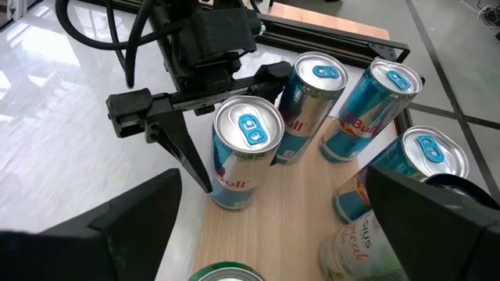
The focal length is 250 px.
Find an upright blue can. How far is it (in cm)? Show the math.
Position in the image: (237, 148)
Endpoints: (213, 151), (274, 154)
Apparent size = √((274 - 213)² + (154 - 151)²) = 61 px
Real size ≈ 4.9 cm
Distance = focal length · real size / apparent size = 250 · 4.9 / 61 = 20.1 cm
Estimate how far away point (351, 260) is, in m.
0.218
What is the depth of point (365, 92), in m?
0.255
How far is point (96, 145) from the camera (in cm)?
35.5
